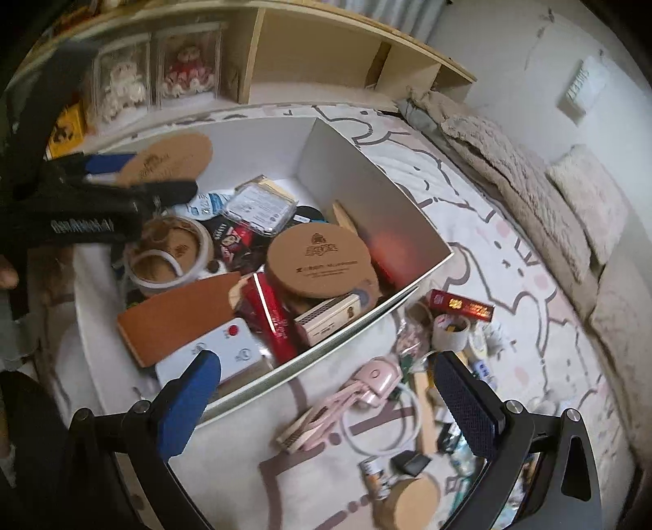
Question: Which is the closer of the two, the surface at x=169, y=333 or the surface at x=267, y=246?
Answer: the surface at x=169, y=333

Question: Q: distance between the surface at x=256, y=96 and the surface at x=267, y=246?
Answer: 19.5 in

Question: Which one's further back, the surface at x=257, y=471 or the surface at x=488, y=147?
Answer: the surface at x=488, y=147

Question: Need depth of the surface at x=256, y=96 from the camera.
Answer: 19.1 in

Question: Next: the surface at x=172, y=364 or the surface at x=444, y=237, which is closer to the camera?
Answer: the surface at x=172, y=364

